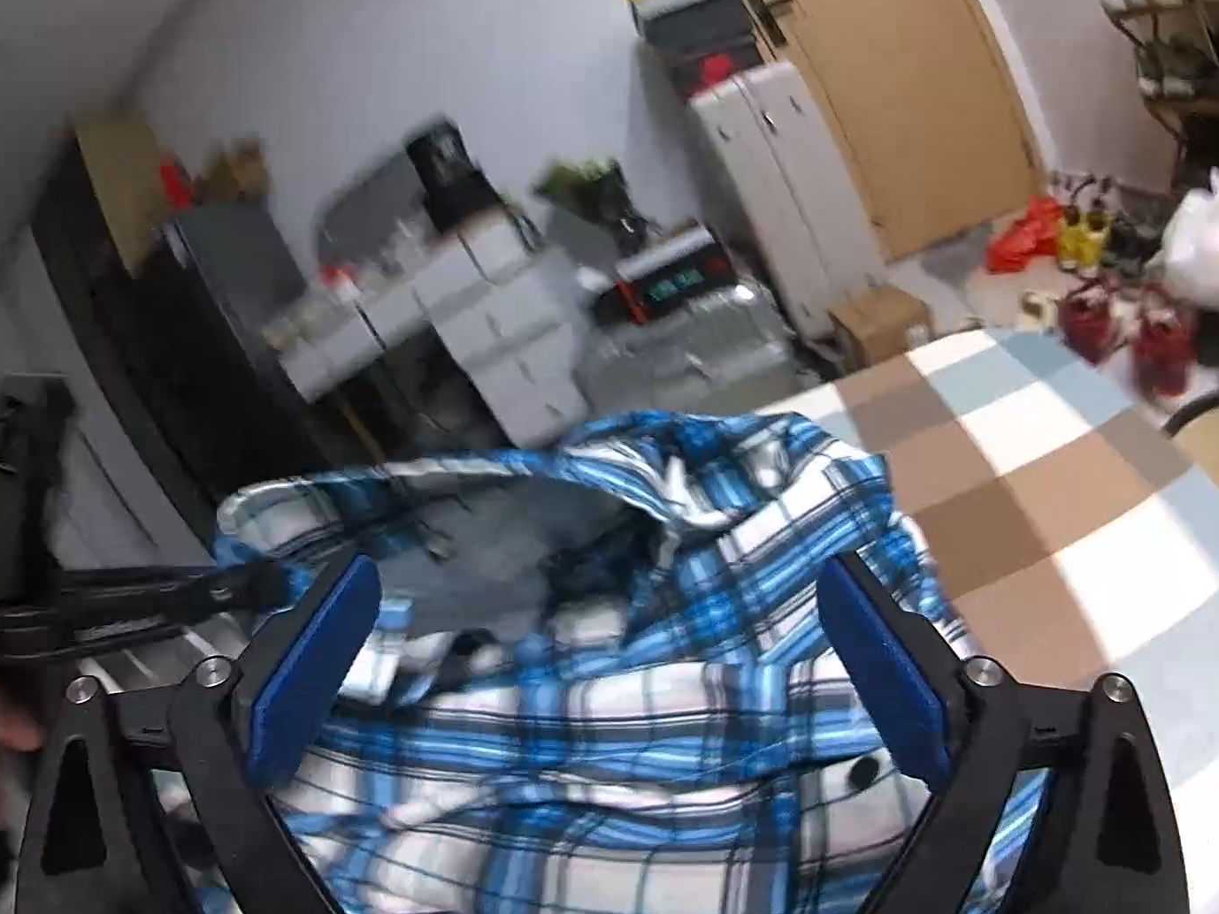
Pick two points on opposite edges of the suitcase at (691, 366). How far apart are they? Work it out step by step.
Actual span ≈ 46.0 cm
Edges: (590, 404), (789, 330)
Apparent span = sqrt((789 - 590)^2 + (404 - 330)^2) = 212 px
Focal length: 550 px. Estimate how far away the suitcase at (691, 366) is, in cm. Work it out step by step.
Depth = focal length * actual span / apparent span = 550 * 46.0 / 212 = 119.3 cm
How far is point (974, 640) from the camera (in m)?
0.157
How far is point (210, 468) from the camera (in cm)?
186.8
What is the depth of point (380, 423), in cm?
185.1
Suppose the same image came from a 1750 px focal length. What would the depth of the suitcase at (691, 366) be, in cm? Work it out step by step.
Depth = focal length * actual span / apparent span = 1750 * 46.0 / 212 = 379.7 cm
